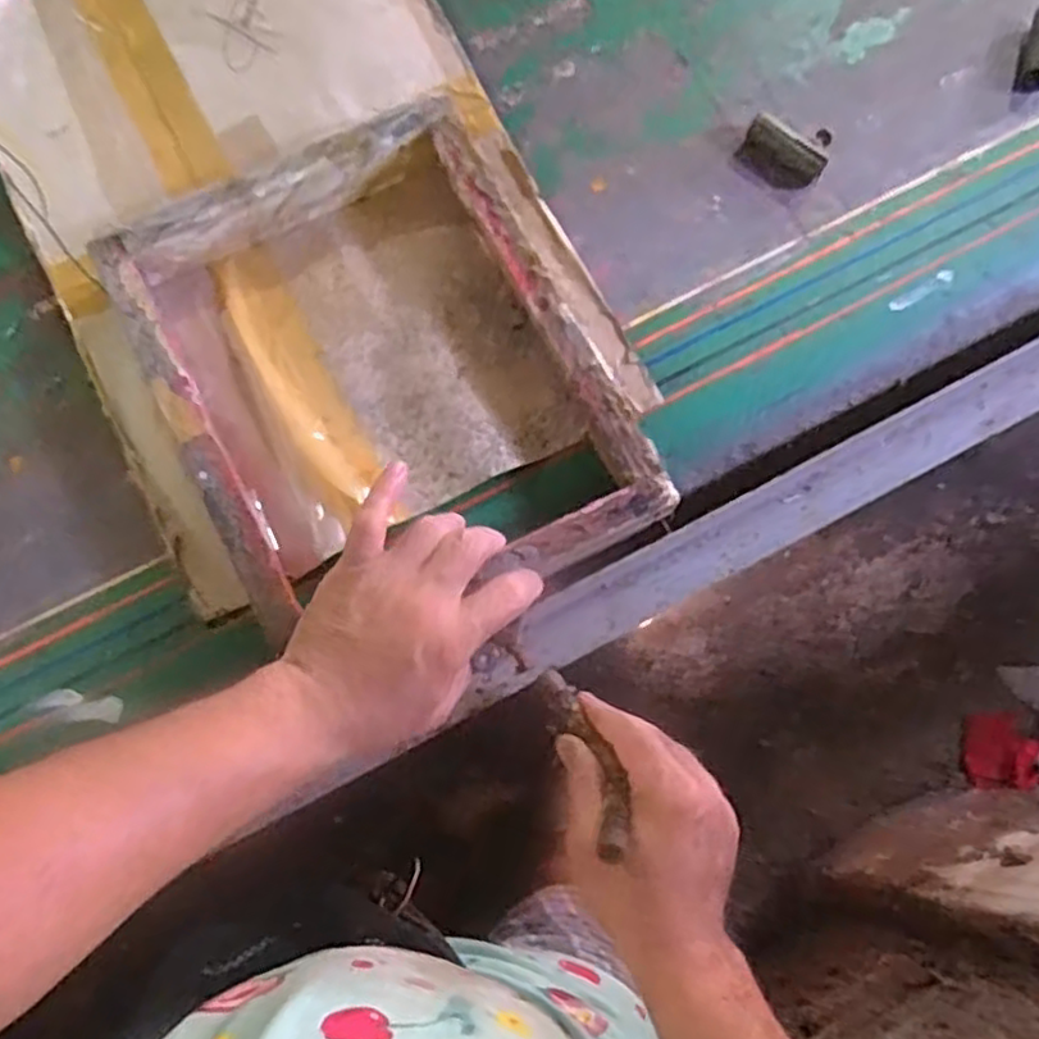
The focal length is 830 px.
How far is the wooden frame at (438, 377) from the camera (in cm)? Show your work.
Edges: (337, 132), (546, 578)
Actual size ≈ 32.7 cm
Apparent size = √((546 - 337)² + (578 - 132)²) = 493 px
Distance = focal length · actual size / apparent size = 830 · 32.7 / 493 = 55.1 cm
